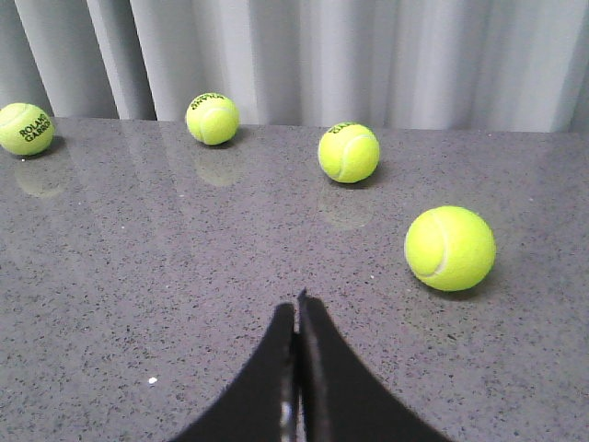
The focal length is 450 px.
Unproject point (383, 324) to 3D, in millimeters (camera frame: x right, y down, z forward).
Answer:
(69, 86, 343)

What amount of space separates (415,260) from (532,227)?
0.509 feet

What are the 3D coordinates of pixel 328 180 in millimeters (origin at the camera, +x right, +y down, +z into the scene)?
(42, -34, 524)

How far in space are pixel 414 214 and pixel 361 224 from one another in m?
0.058

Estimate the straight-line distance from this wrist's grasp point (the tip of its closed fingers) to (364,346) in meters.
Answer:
0.226

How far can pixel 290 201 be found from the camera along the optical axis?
49.1 centimetres

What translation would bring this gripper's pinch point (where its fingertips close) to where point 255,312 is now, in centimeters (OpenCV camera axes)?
(-3.2, 4.9, 24.2)

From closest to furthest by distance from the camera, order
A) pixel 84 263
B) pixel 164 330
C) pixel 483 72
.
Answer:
pixel 164 330 → pixel 84 263 → pixel 483 72

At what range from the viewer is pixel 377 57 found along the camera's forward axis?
2.036ft

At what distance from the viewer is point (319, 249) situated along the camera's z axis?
1.382ft

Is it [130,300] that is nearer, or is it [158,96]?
[130,300]

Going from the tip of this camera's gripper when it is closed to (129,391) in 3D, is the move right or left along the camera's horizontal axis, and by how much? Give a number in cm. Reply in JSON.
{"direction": "left", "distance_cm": 11.2}

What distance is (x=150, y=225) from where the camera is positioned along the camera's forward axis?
466 mm

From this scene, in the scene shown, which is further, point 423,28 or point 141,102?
point 141,102

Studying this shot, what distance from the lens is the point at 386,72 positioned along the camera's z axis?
0.634m

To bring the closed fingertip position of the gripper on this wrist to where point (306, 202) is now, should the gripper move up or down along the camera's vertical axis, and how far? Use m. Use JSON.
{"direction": "up", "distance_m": 0.041}

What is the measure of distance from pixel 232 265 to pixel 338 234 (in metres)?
0.107

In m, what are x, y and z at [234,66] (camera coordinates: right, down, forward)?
(-0.081, -0.202, 0.640)

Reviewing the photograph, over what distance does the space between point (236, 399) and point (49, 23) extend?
741mm

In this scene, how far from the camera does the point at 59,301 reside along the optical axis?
381 mm

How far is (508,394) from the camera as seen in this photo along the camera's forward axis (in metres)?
0.292

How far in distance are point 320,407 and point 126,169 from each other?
1.797ft

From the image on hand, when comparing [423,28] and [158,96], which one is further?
[158,96]

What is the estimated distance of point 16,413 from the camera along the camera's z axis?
29.7cm

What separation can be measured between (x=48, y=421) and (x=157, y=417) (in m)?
0.071

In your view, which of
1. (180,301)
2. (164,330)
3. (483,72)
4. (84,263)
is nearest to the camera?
(164,330)

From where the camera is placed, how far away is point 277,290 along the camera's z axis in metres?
0.378
